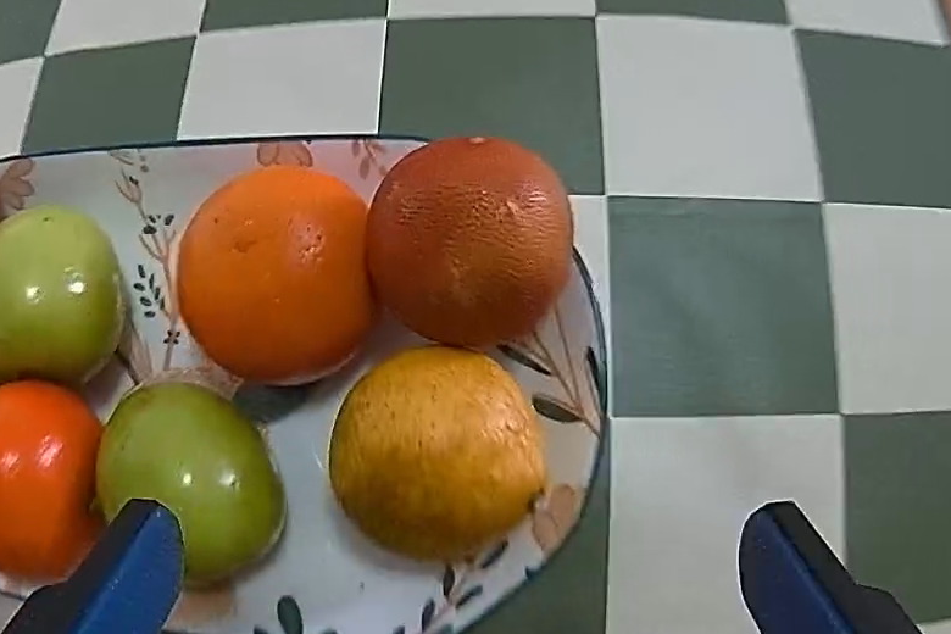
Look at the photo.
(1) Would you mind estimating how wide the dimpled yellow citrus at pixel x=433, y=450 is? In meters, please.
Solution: Just about 0.05 meters.
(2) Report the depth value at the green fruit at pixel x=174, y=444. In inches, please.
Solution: Approximately 7 inches.
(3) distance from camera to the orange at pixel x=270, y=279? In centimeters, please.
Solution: Somewhere near 20 centimeters.
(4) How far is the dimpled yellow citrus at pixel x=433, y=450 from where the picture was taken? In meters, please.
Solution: Roughly 0.17 meters.
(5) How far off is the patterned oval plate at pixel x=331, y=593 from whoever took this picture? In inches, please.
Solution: Approximately 8 inches.
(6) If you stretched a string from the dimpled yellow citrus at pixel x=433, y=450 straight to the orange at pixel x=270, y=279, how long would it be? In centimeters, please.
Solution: Around 6 centimeters.
